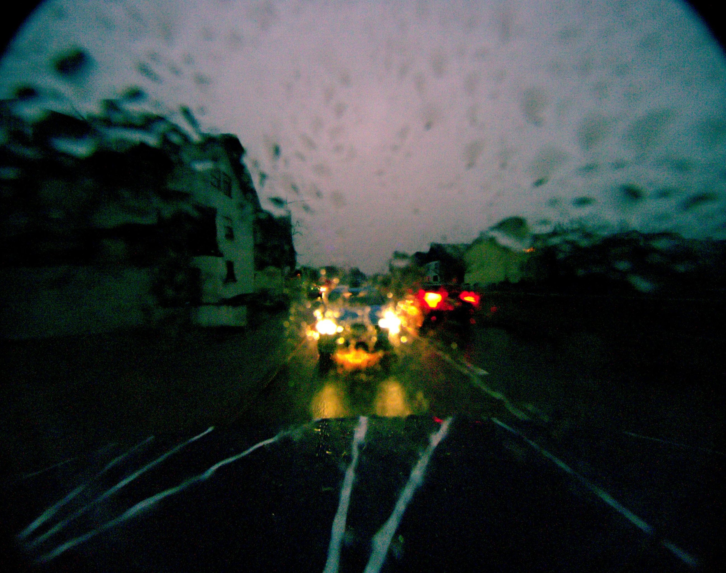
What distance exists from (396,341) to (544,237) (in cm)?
3635

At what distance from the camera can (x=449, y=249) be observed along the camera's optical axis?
5674 cm

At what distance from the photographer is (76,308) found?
7.75m

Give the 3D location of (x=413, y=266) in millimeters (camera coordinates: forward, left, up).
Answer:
(72747, -13954, 6596)

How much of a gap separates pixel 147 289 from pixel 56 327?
2.82 metres

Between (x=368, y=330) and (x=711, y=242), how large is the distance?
72786 millimetres

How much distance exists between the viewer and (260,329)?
9.73 m

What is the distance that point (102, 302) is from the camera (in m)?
7.82

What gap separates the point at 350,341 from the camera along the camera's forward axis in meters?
5.19

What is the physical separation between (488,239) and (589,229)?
12564 mm

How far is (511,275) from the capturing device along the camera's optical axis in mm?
36651

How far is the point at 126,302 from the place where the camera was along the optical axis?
7902 mm

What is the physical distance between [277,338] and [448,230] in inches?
2184

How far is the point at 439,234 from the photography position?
55.2 meters

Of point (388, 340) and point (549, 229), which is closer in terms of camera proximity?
point (388, 340)

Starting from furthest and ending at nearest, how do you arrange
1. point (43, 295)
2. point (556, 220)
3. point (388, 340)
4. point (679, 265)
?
point (679, 265)
point (556, 220)
point (43, 295)
point (388, 340)

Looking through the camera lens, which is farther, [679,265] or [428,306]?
[679,265]

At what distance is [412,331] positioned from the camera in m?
9.01

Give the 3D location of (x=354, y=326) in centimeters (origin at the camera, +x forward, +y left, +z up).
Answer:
(532, 22, -77)

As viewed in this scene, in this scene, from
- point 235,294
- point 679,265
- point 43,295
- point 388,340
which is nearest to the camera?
point 388,340

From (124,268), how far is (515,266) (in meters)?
40.4

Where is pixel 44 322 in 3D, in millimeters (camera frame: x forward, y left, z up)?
(7673, 9630, -998)

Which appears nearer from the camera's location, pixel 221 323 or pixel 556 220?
pixel 221 323
